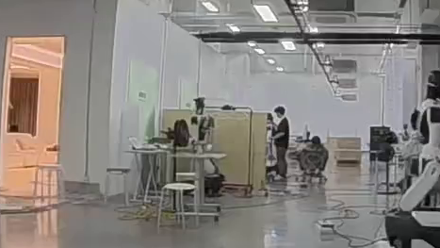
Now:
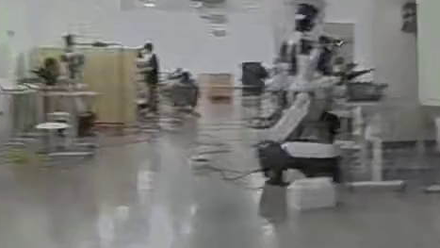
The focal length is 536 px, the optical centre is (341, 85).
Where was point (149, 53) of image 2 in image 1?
[279, 117]
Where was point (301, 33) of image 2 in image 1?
[433, 100]
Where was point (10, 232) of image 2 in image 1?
out of view
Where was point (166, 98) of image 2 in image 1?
[294, 161]
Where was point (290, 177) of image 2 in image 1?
[418, 247]
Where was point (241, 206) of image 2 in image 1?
out of view
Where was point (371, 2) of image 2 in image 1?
out of view
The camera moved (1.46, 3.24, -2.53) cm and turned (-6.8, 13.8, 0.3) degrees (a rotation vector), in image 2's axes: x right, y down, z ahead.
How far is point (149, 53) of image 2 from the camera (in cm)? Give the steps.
Same point in image 1: (279, 117)
Lens distortion: too large to triangulate
Depth ~ 729.4 cm
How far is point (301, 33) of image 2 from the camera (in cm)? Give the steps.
Same point in image 1: (433, 100)
Lens distortion: small
Without the rotation = (433, 100) rotated by (6.8, -13.8, -0.3) degrees = (303, 36)
Parallax in y = 36 - 33 = 3 px, too small to triangulate
Depth ~ 461.6 cm
